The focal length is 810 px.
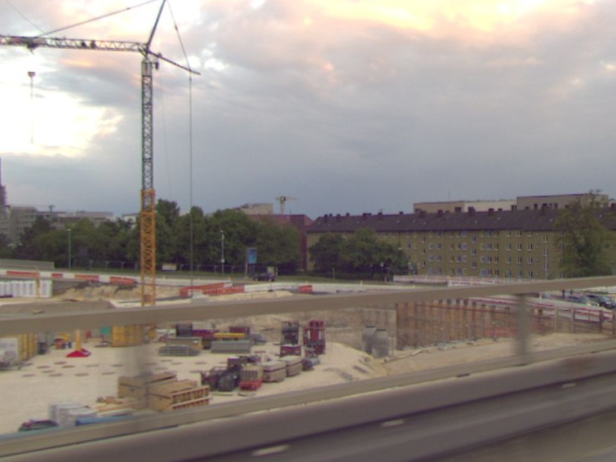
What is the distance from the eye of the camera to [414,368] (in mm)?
63475

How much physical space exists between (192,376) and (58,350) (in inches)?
684

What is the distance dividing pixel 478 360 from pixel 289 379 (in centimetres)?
2193

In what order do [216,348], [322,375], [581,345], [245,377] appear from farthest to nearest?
[581,345] > [216,348] > [322,375] > [245,377]

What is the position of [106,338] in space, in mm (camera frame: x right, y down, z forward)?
(-17684, 9088, 71967)

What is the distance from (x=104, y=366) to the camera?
56569mm

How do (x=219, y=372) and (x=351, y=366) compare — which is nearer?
(x=219, y=372)

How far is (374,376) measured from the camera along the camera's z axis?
56714 mm

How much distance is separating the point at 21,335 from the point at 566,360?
42451 millimetres

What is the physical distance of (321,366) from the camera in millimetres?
56045

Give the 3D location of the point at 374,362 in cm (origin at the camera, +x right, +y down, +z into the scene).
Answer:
(500, 929, 5968)

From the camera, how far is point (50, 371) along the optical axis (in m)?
55.0

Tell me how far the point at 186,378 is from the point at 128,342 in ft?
76.8

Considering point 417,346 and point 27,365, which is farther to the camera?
point 417,346

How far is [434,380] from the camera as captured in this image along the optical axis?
57.3m

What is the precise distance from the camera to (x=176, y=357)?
60.3m

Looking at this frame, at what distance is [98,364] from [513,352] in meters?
35.2

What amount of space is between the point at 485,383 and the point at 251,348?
17.8 m

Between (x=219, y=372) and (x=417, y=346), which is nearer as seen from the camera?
(x=219, y=372)

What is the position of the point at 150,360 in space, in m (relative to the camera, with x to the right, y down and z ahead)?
(-11.30, 8.98, 58.91)

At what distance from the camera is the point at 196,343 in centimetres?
6199

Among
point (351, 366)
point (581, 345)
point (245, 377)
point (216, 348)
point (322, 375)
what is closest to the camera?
point (245, 377)

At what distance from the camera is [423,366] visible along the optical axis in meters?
64.4
